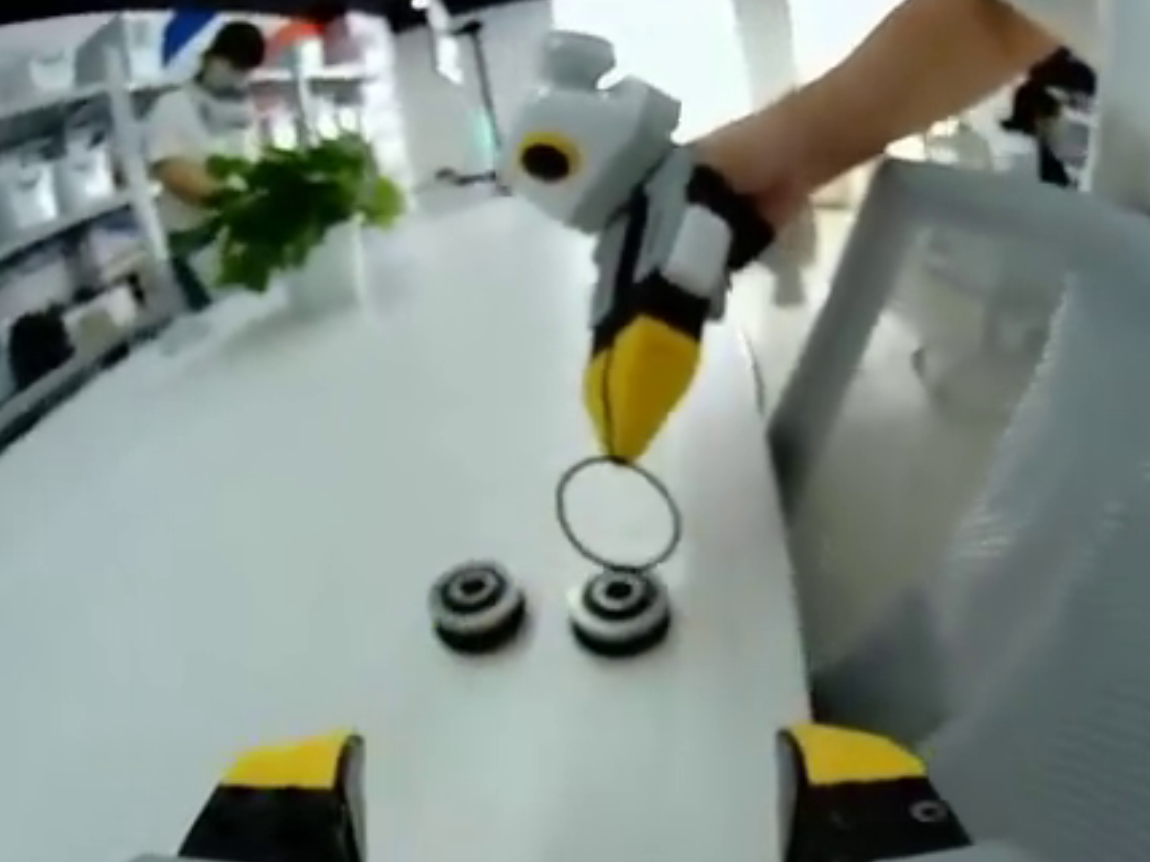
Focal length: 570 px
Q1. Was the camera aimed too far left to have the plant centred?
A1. no

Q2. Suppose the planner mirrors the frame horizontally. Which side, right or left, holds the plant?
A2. right

